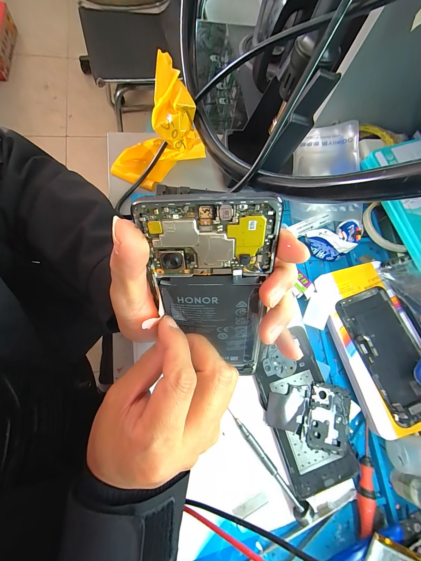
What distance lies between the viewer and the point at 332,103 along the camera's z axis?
32.9 centimetres

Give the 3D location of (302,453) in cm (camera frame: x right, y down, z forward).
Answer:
(9.8, 18.3, 24.8)

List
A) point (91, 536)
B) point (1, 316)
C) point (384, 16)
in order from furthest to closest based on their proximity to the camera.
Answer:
point (384, 16)
point (1, 316)
point (91, 536)

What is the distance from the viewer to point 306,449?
9.78 inches

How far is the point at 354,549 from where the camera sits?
0.215 m

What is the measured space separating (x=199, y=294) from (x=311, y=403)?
0.206 meters

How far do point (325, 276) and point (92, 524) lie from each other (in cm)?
31.1

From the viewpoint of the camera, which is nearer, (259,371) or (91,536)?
(91,536)

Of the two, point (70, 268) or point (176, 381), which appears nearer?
point (176, 381)

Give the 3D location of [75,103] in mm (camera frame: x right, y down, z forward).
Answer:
(-695, -911, 1203)

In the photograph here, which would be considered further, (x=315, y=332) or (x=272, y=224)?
(x=315, y=332)

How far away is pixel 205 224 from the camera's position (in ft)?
0.396

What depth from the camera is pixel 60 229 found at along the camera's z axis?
22.5cm

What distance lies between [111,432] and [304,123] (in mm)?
328

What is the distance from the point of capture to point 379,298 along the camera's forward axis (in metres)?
0.286

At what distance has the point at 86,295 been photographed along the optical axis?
235 mm

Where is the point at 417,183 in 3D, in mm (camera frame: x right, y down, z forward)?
(94, -44, 106)

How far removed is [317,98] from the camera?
0.240 metres

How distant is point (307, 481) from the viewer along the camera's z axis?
0.787 ft

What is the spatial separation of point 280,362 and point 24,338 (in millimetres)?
265

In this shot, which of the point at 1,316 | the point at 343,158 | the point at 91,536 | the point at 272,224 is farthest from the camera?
the point at 343,158

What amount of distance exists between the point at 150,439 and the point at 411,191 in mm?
179

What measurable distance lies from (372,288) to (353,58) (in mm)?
278
